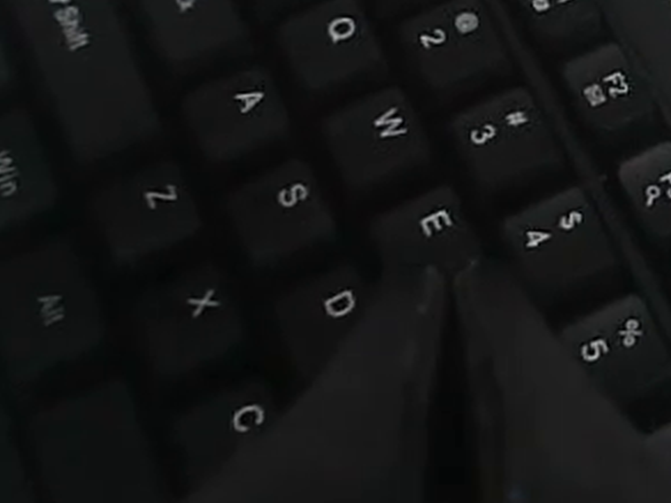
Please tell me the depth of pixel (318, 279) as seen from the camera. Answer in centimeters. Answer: Approximately 18 cm
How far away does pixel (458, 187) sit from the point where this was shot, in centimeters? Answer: Approximately 19 cm
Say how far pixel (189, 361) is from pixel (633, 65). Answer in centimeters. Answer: Approximately 9 cm
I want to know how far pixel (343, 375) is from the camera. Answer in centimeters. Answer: Approximately 9 cm
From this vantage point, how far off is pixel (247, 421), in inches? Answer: Approximately 7 in
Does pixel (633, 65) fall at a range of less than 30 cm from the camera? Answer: Yes
